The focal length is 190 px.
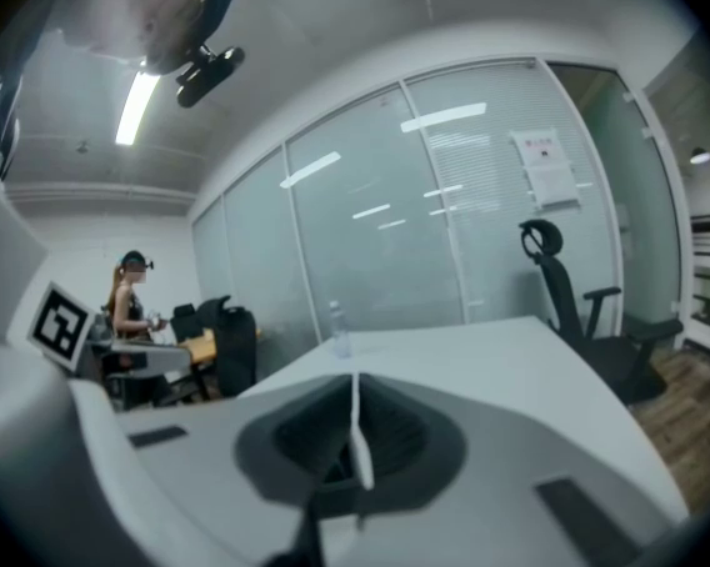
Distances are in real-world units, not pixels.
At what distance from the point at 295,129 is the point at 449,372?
78.17 inches

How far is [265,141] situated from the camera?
1.521 meters

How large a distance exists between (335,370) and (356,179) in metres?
1.173

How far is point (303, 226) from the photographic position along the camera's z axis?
142.7 cm

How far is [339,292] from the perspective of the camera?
1.359 m

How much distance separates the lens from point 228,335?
82.8 cm

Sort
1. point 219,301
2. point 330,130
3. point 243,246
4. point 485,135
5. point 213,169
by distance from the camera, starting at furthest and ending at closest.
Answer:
point 213,169
point 243,246
point 330,130
point 485,135
point 219,301

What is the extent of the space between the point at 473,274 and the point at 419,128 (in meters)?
0.977

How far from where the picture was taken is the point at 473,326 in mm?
724

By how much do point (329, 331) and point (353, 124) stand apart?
1.594 metres

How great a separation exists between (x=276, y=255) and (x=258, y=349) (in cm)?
111.1

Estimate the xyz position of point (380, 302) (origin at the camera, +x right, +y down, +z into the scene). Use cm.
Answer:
(17.1, 12.9, 123.3)

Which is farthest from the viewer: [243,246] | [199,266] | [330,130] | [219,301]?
[199,266]

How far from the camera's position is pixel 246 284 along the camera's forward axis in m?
1.832

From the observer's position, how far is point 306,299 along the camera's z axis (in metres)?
1.497

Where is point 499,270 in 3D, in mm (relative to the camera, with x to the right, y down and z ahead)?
(811, -76, 902)

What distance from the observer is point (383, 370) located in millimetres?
572

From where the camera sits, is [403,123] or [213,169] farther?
[213,169]

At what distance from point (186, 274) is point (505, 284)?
373.4 centimetres

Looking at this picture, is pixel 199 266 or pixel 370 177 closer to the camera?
pixel 370 177

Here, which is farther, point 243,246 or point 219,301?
point 243,246

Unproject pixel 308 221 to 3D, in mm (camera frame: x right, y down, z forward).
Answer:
(-365, -484, 1402)

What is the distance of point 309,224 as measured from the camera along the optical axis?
1.398 meters
